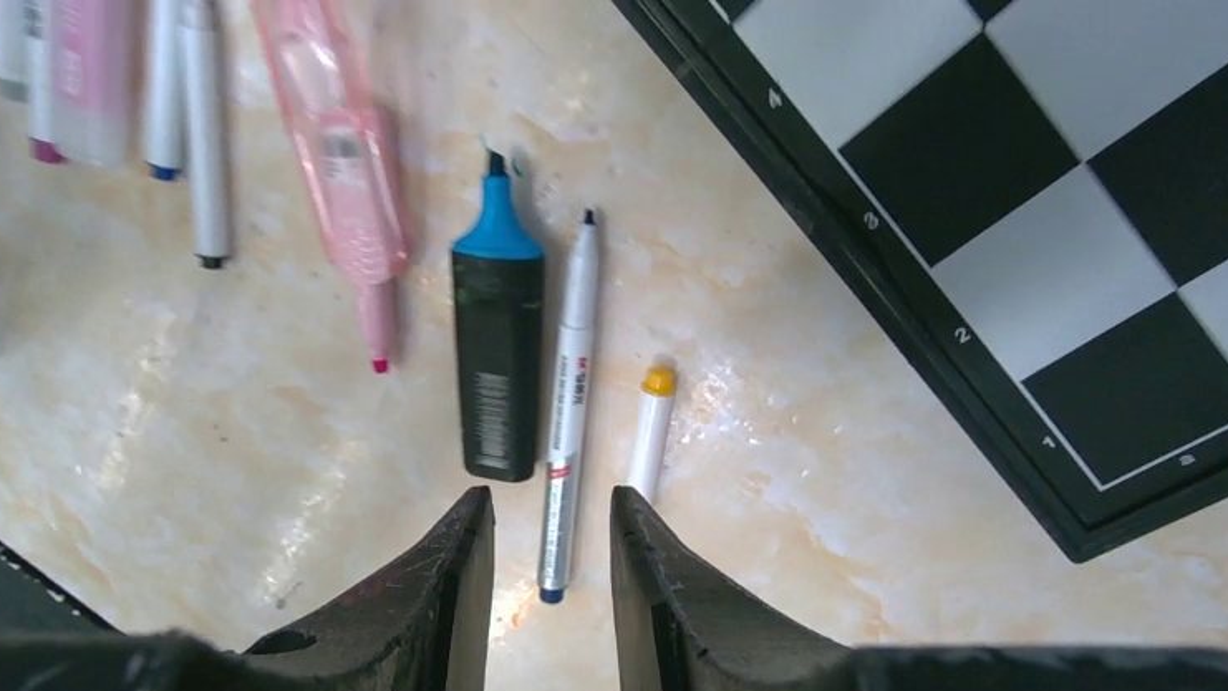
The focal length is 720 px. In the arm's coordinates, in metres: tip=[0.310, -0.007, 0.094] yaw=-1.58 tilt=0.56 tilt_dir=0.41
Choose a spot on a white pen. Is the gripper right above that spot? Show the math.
White pen: at (579, 302)
Spot straight below the gripper: (619, 383)
Gap right in the picture ≈ -0.010 m
Gap up in the picture ≈ 0.026 m
Picture right, in the arm's axes = (cos(yaw), sin(yaw)) = (cos(-1.58), sin(-1.58)) = (-0.009, -1.000)
Picture up, in the arm's axes = (-sin(yaw), cos(yaw)) = (1.000, -0.009)
Move = gap right × picture right + gap up × picture up = -0.010 × (-0.009, -1.000) + 0.026 × (1.000, -0.009) = (0.026, 0.010) m
Goal = tip + move = (0.310, -0.007) + (0.026, 0.010) = (0.336, 0.003) m
Distance to move = √(0.026² + 0.010²) = 0.028 m
Lined up (within 0.02 m)? 0.028 ≥ 0.02, so no
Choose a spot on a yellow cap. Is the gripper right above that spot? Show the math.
Yellow cap: at (657, 385)
Spot straight below the gripper: (619, 383)
Gap right in the picture ≈ 0.013 m
Gap up in the picture ≈ 0.003 m
Picture right, in the arm's axes = (cos(yaw), sin(yaw)) = (cos(-1.58), sin(-1.58)) = (-0.009, -1.000)
Picture up, in the arm's axes = (-sin(yaw), cos(yaw)) = (1.000, -0.009)
Move = gap right × picture right + gap up × picture up = 0.013 × (-0.009, -1.000) + 0.003 × (1.000, -0.009) = (0.003, -0.013) m
Goal = tip + move = (0.310, -0.007) + (0.003, -0.013) = (0.313, -0.020) m
Distance to move = √(0.003² + (-0.013)²) = 0.013 m
Lined up (within 0.02 m)? 0.013 < 0.02, so yes
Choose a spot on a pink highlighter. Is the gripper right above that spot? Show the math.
Pink highlighter: at (335, 123)
Spot straight below the gripper: (619, 383)
Gap right in the picture ≈ -0.075 m
Gap up in the picture ≈ 0.073 m
Picture right, in the arm's axes = (cos(yaw), sin(yaw)) = (cos(-1.58), sin(-1.58)) = (-0.009, -1.000)
Picture up, in the arm's axes = (-sin(yaw), cos(yaw)) = (1.000, -0.009)
Move = gap right × picture right + gap up × picture up = -0.075 × (-0.009, -1.000) + 0.073 × (1.000, -0.009) = (0.074, 0.074) m
Goal = tip + move = (0.310, -0.007) + (0.074, 0.074) = (0.384, 0.067) m
Distance to move = √(0.074² + 0.074²) = 0.105 m
Lined up (within 0.02 m)? 0.105 ≥ 0.02, so no
